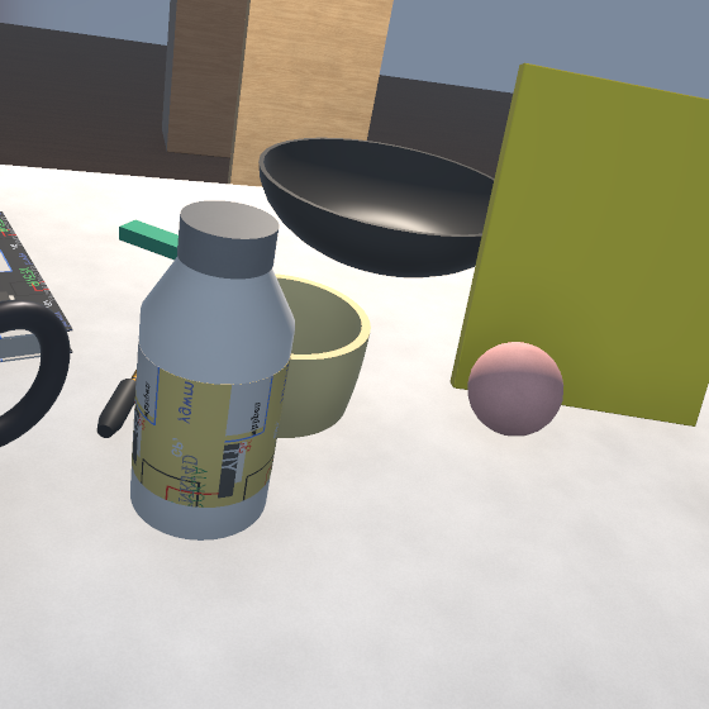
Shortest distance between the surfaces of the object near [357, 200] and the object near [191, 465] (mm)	165
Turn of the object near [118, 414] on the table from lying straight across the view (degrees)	87
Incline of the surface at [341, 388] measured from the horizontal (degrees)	86
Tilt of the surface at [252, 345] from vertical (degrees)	29
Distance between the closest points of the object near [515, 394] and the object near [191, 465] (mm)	103
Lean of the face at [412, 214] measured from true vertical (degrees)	58
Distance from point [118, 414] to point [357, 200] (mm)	310
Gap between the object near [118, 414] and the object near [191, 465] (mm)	19
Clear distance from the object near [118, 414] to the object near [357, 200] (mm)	147
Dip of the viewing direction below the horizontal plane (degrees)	29
